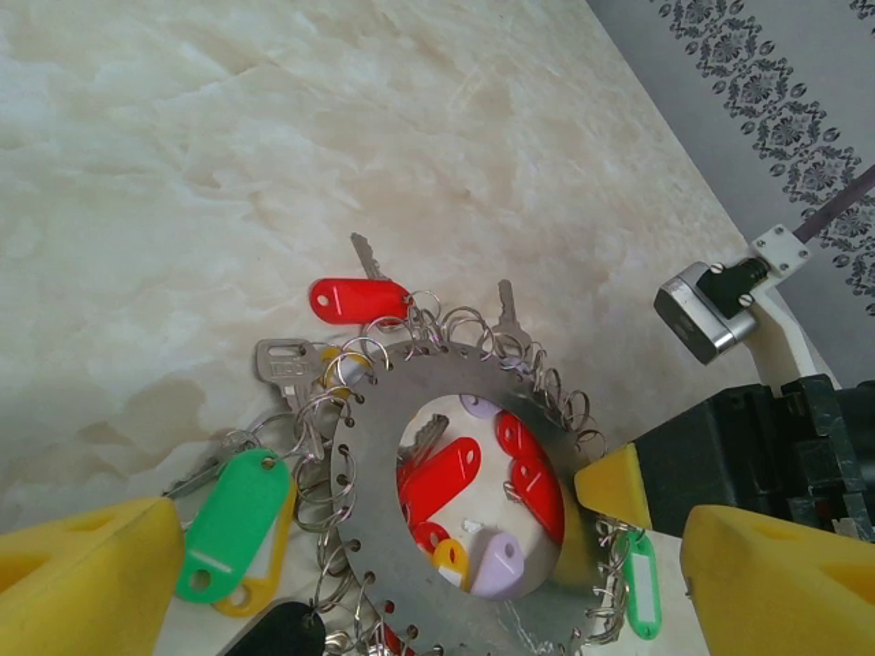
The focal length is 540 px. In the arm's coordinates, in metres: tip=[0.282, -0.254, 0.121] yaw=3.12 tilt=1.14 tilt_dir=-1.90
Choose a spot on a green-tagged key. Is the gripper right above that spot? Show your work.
Green-tagged key: pixel (233, 526)
Going straight down, the gripper lands at: (243, 596)
Offset right in the picture ≈ -0.009 m
Offset up in the picture ≈ 0.018 m
Picture right, in the arm's axes = (cos(yaw), sin(yaw)) = (cos(3.12), sin(3.12)) = (-1.000, 0.022)
Picture up, in the arm's axes = (-sin(yaw), cos(yaw)) = (-0.022, -1.000)
Move = offset right * picture right + offset up * picture up = -0.009 * (-1.000, 0.022) + 0.018 * (-0.022, -1.000) = (0.009, -0.018) m
New position = tip + move = (0.282, -0.254) + (0.009, -0.018) = (0.291, -0.272) m
Length of the move = sqrt(0.009^2 + (-0.018)^2) = 0.02012 m
Lined up (within 0.02 m)? 0.02012 >= 0.02, so no
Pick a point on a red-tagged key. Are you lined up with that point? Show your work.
Red-tagged key: pixel (360, 298)
Going straight down, the gripper lands at: (243, 596)
Offset right in the picture ≈ 0.026 m
Offset up in the picture ≈ 0.123 m
Picture right, in the arm's axes = (cos(yaw), sin(yaw)) = (cos(3.12), sin(3.12)) = (-1.000, 0.022)
Picture up, in the arm's axes = (-sin(yaw), cos(yaw)) = (-0.022, -1.000)
Move = offset right * picture right + offset up * picture up = 0.026 * (-1.000, 0.022) + 0.123 * (-0.022, -1.000) = (-0.029, -0.122) m
New position = tip + move = (0.282, -0.254) + (-0.029, -0.122) = (0.253, -0.376) m
Length of the move = sqrt((-0.029)^2 + (-0.122)^2) = 0.125 m
Lined up (within 0.02 m)? 0.125 >= 0.02, so no
